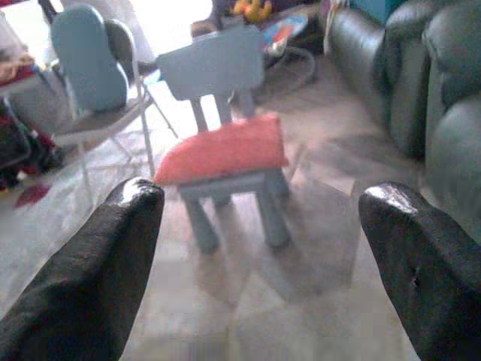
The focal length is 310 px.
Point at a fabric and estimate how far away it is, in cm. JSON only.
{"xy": [244, 146], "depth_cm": 91.5}
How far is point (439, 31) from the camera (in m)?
0.693
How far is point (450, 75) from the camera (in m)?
0.655
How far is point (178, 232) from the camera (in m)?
1.213
